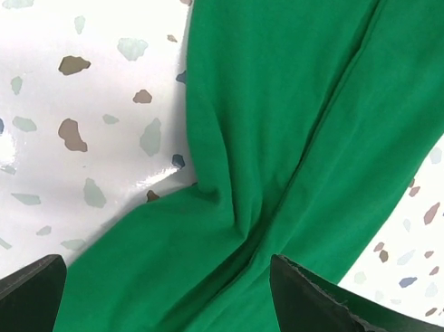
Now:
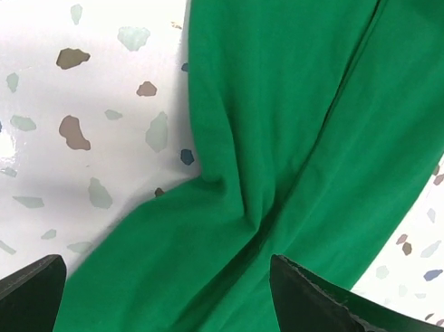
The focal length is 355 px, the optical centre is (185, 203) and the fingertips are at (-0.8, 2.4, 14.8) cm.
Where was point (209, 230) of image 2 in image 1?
[200, 236]
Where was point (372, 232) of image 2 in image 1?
[349, 243]
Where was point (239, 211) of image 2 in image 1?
[230, 220]
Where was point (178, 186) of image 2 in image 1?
[174, 193]
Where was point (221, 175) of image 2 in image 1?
[216, 186]
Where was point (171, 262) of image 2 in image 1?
[160, 262]
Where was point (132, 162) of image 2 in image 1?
[126, 165]
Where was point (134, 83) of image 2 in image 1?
[131, 91]
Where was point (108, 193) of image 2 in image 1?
[102, 193]
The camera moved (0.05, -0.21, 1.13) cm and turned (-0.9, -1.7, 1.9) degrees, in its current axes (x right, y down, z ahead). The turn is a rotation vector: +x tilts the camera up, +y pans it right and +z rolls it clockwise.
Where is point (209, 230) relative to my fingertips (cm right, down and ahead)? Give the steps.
Same point in image 1: (200, 236)
Lens distortion: small
Corrected for the turn = (200, 236) rotated by (0.9, 1.7, -1.9) degrees = (212, 230)
Shift in x = 212 - 209 = 3 px, too small to triangulate
Depth by eye ~ 21.0 cm
Right of the camera = (x - centre x) * depth / focal length = (209 - 185) * 21.0 / 355 = 1.4 cm
Down from the camera = (y - centre y) * depth / focal length = (230 - 203) * 21.0 / 355 = 1.6 cm
Offset = (right, down, depth) - fingertips = (1.4, 1.6, 21.0) - (-0.8, 2.4, 14.8) = (2.2, -0.8, 6.2) cm
Between the fingers? no
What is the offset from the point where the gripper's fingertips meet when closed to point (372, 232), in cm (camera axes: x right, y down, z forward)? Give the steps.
Same point in image 1: (349, 243)
Lens distortion: small
Corrected for the turn = (349, 243) rotated by (0.9, 1.7, -1.9) degrees = (363, 232)
Shift in x = 363 - 372 = -9 px, too small to triangulate
Depth by eye ~ 24.2 cm
Right of the camera ~ 12.9 cm
Down from the camera ~ 2.0 cm
Offset = (right, down, depth) - fingertips = (12.9, 2.0, 24.2) - (-0.8, 2.4, 14.8) = (13.7, -0.4, 9.4) cm
Between the fingers? no
